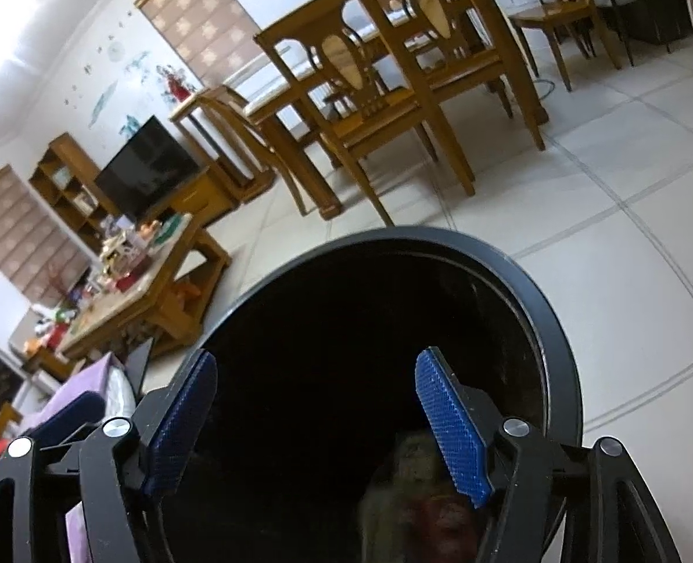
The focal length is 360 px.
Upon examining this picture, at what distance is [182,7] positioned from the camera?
245.0cm

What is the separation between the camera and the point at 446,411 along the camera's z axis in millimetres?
93

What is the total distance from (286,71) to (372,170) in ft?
3.885

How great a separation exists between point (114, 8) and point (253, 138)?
268.1 cm

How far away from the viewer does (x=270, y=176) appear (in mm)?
3273

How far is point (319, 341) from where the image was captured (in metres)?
0.317

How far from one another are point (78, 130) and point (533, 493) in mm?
4824

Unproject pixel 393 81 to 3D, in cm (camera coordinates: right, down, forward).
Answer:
(39.5, -153.8, 247.1)

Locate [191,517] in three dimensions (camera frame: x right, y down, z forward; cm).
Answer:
(-11.4, 18.5, 21.6)

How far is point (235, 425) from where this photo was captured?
290mm

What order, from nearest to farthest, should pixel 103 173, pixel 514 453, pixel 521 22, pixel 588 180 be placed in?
pixel 514 453 → pixel 588 180 → pixel 521 22 → pixel 103 173

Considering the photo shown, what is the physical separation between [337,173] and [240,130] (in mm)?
827

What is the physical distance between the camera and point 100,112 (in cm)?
304.6

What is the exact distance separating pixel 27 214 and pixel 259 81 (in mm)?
3274

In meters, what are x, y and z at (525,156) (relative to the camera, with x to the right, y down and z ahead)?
(0.863, -0.578, 1.485)

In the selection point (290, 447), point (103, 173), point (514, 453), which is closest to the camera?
point (514, 453)

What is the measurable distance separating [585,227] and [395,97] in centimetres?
88.4

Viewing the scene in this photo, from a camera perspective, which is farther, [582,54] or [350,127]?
[582,54]

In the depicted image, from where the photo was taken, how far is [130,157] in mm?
3084

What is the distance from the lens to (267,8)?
2.542m

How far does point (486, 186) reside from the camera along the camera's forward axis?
4.923 feet

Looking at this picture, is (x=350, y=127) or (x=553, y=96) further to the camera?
(x=553, y=96)

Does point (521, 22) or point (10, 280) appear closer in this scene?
point (521, 22)
